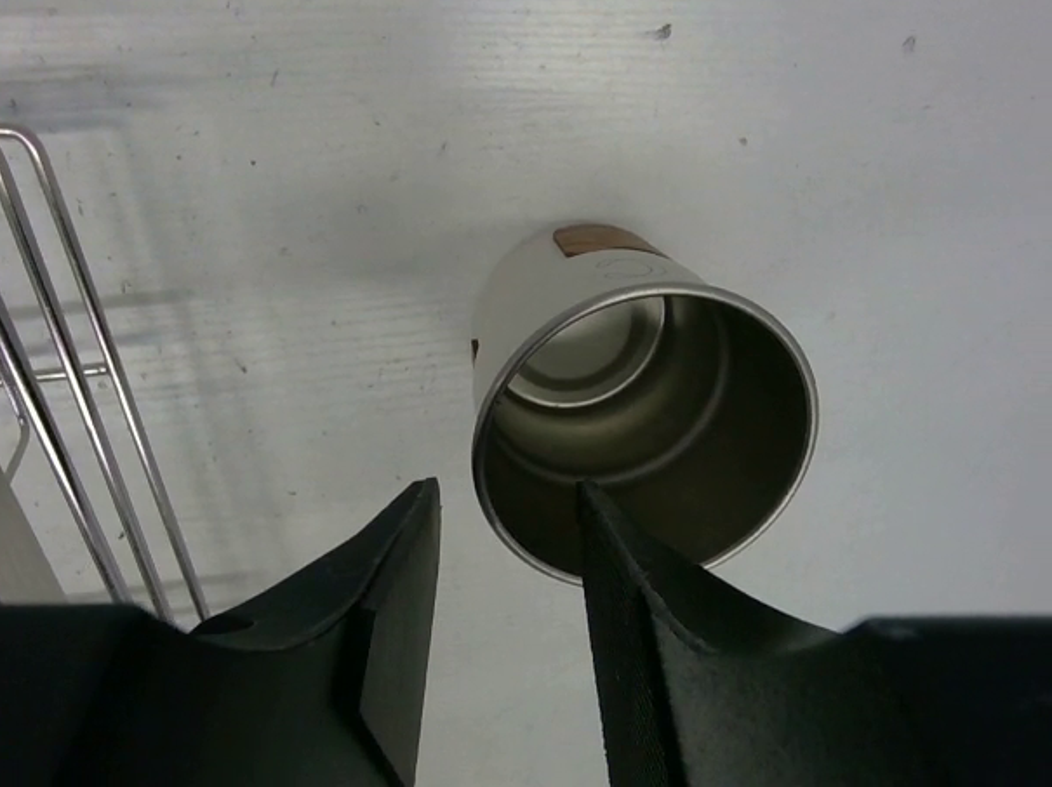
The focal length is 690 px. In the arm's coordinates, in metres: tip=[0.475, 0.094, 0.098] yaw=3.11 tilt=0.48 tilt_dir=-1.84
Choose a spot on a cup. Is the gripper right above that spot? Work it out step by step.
Cup: at (644, 414)
Spot straight below the gripper: (477, 342)
Error right in the picture ≈ 0.050 m
Error up in the picture ≈ -0.018 m
Picture right, in the arm's axes = (cos(yaw), sin(yaw)) = (cos(3.11), sin(3.11)) = (-1.000, 0.032)
Picture up, in the arm's axes = (-sin(yaw), cos(yaw)) = (-0.032, -1.000)
Move = error right × picture right + error up × picture up = 0.050 × (-1.000, 0.032) + (-0.018) × (-0.032, -1.000) = (-0.049, 0.020) m
Goal = tip + move = (0.475, 0.094) + (-0.049, 0.020) = (0.426, 0.114) m
Distance to move = √((-0.049)² + 0.020²) = 0.053 m
Lined up (within 0.02 m)? 0.053 ≥ 0.02, so no
